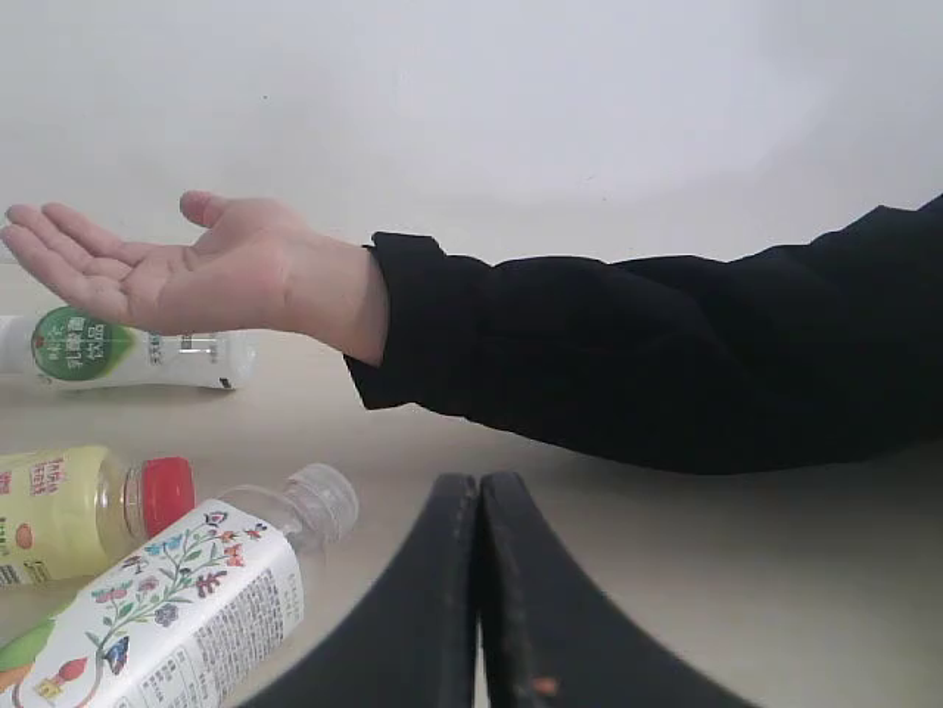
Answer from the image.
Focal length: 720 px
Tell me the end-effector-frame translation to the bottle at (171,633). 10.2 centimetres left, 11.1 centimetres down and 9.7 centimetres forward
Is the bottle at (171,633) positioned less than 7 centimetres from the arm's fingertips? no
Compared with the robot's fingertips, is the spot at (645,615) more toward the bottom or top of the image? bottom
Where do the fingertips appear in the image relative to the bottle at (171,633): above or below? above
